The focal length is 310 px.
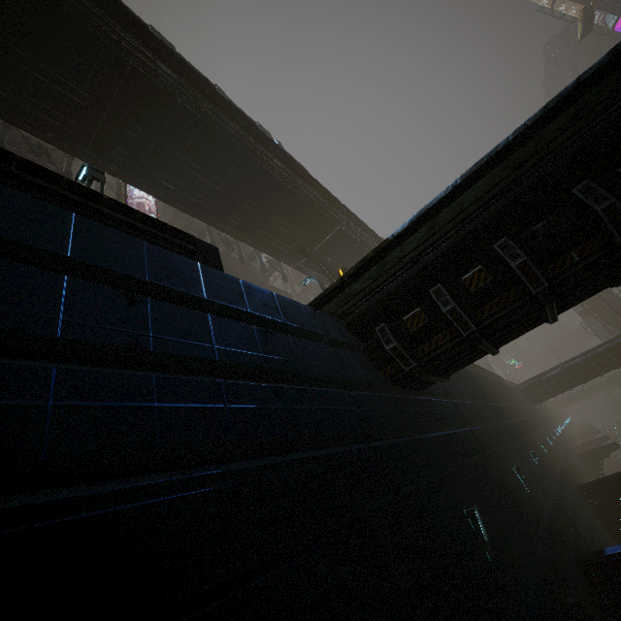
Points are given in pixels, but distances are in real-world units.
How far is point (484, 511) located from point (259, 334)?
6836 mm

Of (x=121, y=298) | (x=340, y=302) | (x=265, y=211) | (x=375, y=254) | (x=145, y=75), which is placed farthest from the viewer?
(x=265, y=211)

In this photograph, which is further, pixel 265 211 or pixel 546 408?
pixel 546 408

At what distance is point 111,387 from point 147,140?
1406 centimetres

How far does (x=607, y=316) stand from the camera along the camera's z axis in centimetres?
3416

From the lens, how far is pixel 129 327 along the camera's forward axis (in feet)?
9.87

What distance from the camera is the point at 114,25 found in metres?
10.4

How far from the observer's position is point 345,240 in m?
22.0

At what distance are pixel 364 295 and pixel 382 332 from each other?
110 cm

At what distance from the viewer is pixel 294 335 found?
548 centimetres

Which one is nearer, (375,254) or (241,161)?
(375,254)

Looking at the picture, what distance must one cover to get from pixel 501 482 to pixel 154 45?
18844 millimetres

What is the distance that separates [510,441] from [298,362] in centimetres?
1255

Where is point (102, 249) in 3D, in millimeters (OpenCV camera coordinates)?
(-2237, -652, 3338)

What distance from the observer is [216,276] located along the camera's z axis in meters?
4.59

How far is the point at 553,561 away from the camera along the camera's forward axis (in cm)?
779

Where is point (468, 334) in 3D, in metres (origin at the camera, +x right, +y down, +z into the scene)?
(3.01, 0.45, 5.93)

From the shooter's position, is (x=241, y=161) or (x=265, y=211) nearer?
(x=241, y=161)

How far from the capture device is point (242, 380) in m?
3.79

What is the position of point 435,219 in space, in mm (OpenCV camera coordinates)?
(2353, -1712, 5859)

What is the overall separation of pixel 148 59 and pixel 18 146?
14.1m

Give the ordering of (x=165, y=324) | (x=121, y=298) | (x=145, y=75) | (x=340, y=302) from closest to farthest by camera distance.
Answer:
(x=121, y=298)
(x=165, y=324)
(x=340, y=302)
(x=145, y=75)

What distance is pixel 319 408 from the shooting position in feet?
14.7
